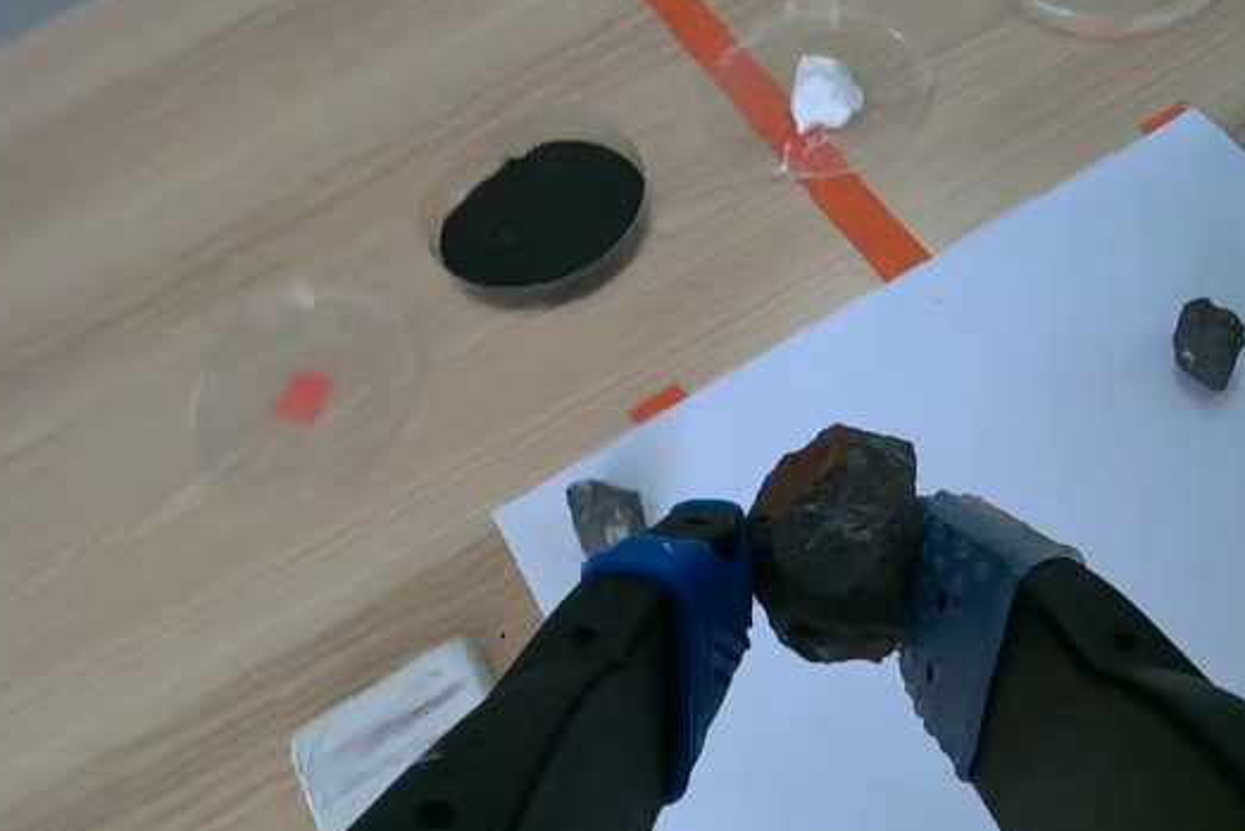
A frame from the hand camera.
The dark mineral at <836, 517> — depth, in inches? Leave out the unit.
5.0
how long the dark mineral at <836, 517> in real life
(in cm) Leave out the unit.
3.4
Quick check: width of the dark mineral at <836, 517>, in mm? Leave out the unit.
23
